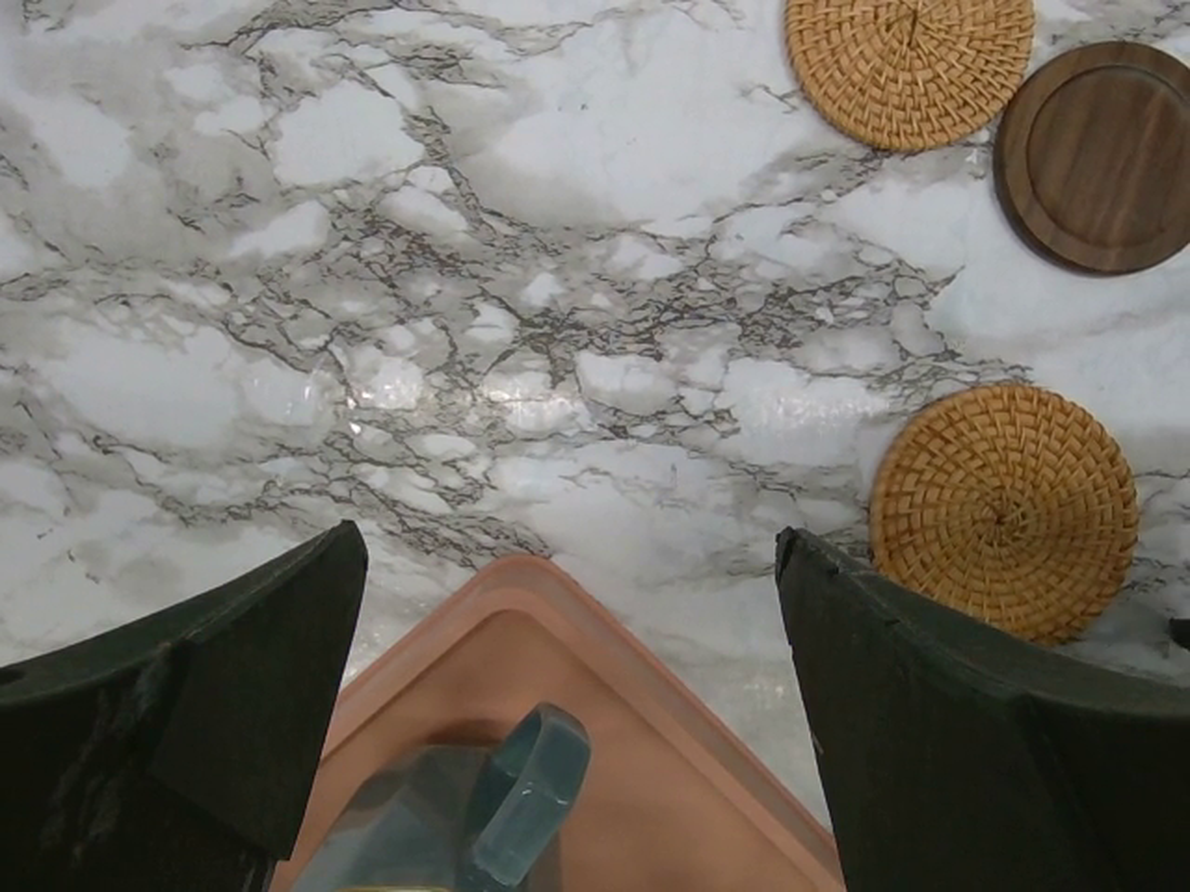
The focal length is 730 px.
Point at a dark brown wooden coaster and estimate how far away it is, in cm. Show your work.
Pixel: (1092, 140)
Endpoints: (1091, 47), (1091, 270)
Size in the image = 270 - 47 = 223 px
Real size ≈ 8.7 cm
Distance = focal length * real size / size in the image = 730 * 8.7 / 223 = 28.5 cm
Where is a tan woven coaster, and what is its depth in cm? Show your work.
Pixel: (1006, 515)
Endpoints: (889, 451), (1131, 556)
Size in the image = sqrt((1131 - 889)^2 + (556 - 451)^2) = 264 px
Real size ≈ 10.6 cm
Distance = focal length * real size / size in the image = 730 * 10.6 / 264 = 29.3 cm
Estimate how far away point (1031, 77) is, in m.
0.281
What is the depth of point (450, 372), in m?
0.287
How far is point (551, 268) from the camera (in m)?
0.286
